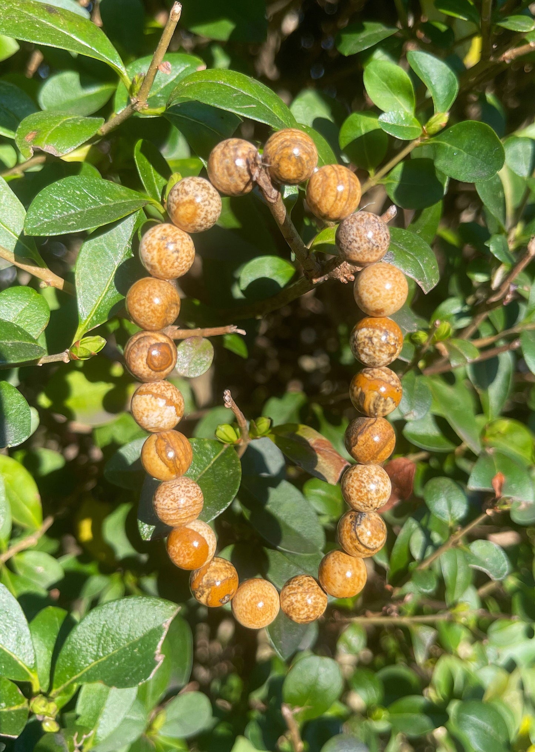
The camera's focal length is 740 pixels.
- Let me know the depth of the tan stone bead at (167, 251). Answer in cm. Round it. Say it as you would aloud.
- eleven centimetres
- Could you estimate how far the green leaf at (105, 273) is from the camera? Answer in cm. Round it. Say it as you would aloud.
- twelve centimetres
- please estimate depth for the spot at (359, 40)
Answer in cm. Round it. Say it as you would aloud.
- fourteen centimetres
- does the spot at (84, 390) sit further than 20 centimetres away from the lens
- no
